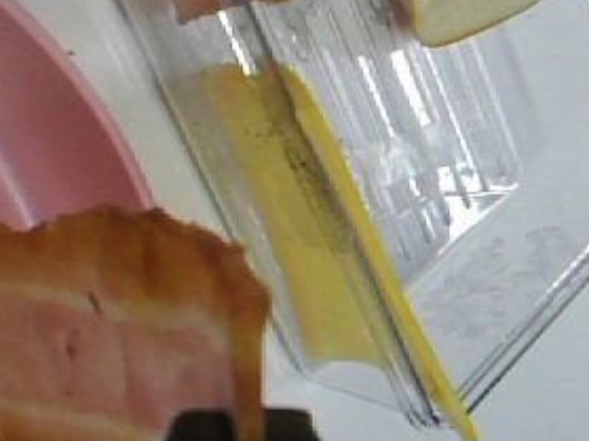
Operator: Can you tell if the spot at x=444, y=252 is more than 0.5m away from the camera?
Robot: No.
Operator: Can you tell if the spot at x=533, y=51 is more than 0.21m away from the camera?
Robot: Yes.
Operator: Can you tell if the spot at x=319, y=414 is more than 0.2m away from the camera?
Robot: Yes.
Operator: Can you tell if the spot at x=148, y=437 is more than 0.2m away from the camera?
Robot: No.
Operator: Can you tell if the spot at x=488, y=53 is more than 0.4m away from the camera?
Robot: No.
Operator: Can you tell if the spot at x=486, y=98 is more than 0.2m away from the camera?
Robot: Yes.
